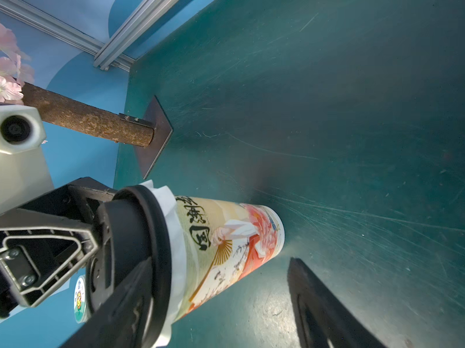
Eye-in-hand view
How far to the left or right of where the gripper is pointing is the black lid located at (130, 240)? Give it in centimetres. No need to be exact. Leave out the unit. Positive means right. -4
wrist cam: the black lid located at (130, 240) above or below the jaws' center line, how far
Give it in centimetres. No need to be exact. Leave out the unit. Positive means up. +1
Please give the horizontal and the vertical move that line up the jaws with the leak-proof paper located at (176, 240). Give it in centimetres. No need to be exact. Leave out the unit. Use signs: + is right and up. [-2, +0]
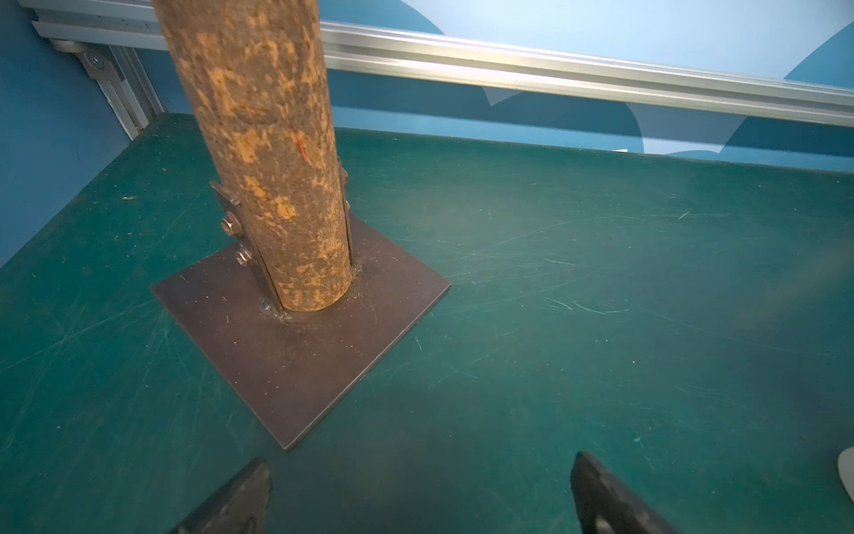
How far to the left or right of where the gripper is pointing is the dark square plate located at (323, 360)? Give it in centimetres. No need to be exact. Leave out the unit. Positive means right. -6
